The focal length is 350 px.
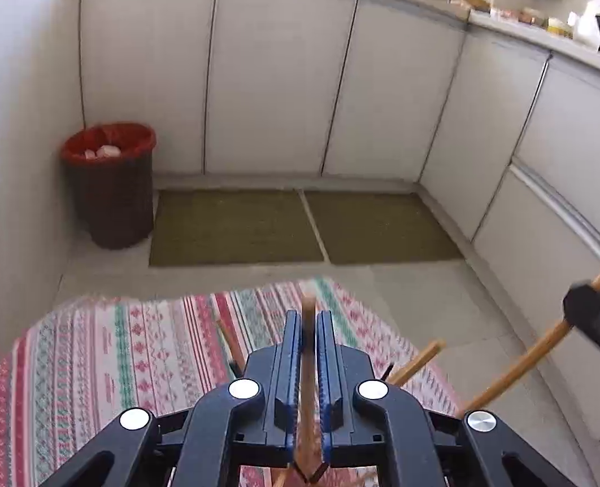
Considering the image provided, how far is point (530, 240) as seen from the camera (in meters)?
0.776

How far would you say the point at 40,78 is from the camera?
0.559 m

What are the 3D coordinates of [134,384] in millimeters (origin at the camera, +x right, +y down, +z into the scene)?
(-206, 174, 371)

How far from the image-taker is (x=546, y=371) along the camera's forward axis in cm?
72.1

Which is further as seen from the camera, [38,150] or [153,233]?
[153,233]

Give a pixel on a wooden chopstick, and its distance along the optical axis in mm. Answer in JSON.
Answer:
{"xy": [308, 320], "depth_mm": 118}

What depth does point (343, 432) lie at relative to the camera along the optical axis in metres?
0.067

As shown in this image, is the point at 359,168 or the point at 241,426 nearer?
the point at 241,426

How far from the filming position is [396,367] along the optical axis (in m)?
0.458

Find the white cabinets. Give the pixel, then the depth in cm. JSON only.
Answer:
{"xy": [277, 77], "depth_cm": 94.6}

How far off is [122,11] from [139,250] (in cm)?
68.5

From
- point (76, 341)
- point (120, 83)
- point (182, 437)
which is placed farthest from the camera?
point (120, 83)

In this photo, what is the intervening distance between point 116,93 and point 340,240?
2.727 feet

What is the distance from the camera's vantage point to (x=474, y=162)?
98.1cm

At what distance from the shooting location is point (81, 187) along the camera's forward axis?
0.758 m

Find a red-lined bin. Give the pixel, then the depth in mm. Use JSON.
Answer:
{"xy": [111, 184], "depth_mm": 762}

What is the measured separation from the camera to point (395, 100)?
1.060 metres

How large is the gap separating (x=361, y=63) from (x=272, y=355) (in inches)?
41.70

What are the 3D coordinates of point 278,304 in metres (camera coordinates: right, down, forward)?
(-0.032, 0.088, 0.498)

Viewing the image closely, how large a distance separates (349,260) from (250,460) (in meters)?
0.966
